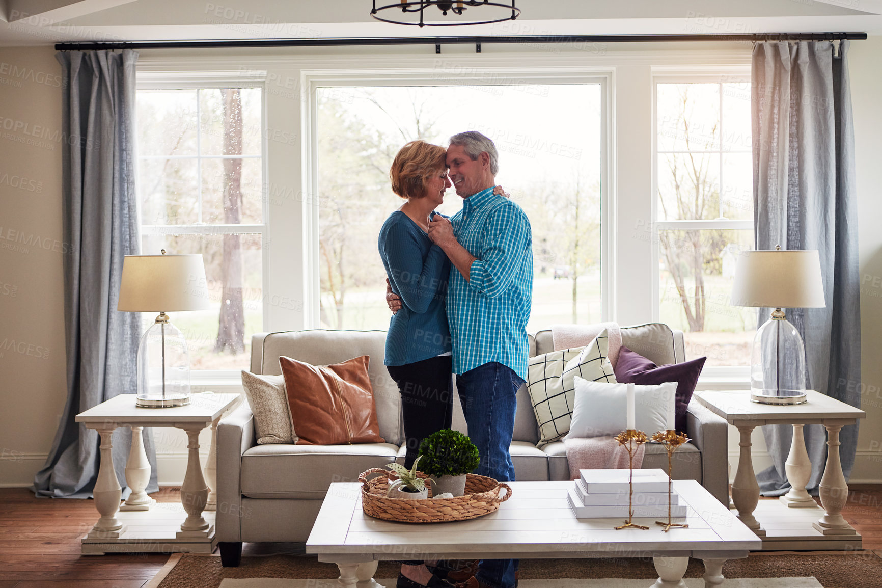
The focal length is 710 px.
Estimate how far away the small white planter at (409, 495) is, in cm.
205.9
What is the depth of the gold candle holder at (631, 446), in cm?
200.8
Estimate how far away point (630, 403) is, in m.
2.03
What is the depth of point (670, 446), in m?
2.02
